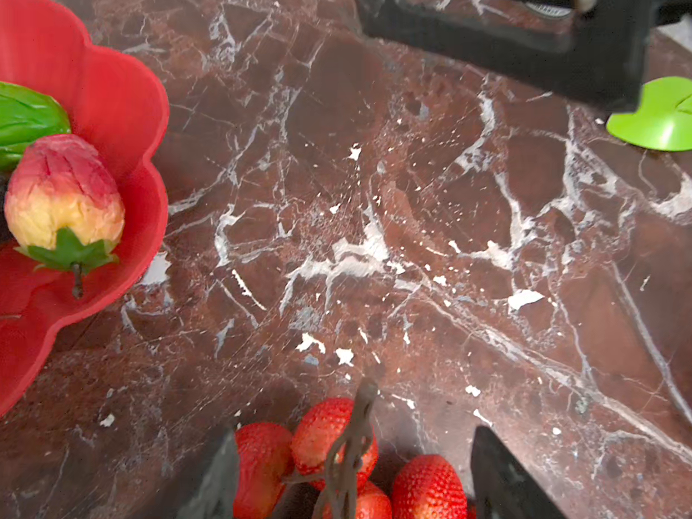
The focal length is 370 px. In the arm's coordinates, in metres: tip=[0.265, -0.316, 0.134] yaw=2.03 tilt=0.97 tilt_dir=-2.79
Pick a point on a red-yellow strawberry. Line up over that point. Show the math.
Red-yellow strawberry: pixel (265, 462)
Going straight down, the gripper lands at: (334, 451)
Gap right in the picture ≈ -0.024 m
Gap up in the picture ≈ -0.004 m
Picture right, in the arm's axes = (cos(yaw), sin(yaw)) = (cos(2.03), sin(2.03)) = (-0.443, 0.896)
Picture up, in the arm's axes = (-sin(yaw), cos(yaw)) = (-0.896, -0.443)
Move = gap right × picture right + gap up × picture up = -0.024 × (-0.443, 0.896) + (-0.004) × (-0.896, -0.443) = (0.014, -0.020) m
Target = tip + move = (0.265, -0.316) + (0.014, -0.020) = (0.279, -0.336) m
Distance to move = √(0.014² + (-0.020)²) = 0.024 m
Lined up before moving (within 0.02 m)? 0.024 ≥ 0.02, so no
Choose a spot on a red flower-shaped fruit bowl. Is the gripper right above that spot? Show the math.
Red flower-shaped fruit bowl: pixel (106, 89)
Going straight down, the gripper lands at: (334, 451)
Gap right in the picture ≈ -0.141 m
Gap up in the picture ≈ 0.188 m
Picture right, in the arm's axes = (cos(yaw), sin(yaw)) = (cos(2.03), sin(2.03)) = (-0.443, 0.896)
Picture up, in the arm's axes = (-sin(yaw), cos(yaw)) = (-0.896, -0.443)
Move = gap right × picture right + gap up × picture up = -0.141 × (-0.443, 0.896) + 0.188 × (-0.896, -0.443) = (-0.106, -0.210) m
Target = tip + move = (0.265, -0.316) + (-0.106, -0.210) = (0.159, -0.526) m
Distance to move = √((-0.106)² + (-0.210)²) = 0.235 m
Lined up (within 0.02 m)? 0.235 ≥ 0.02, so no
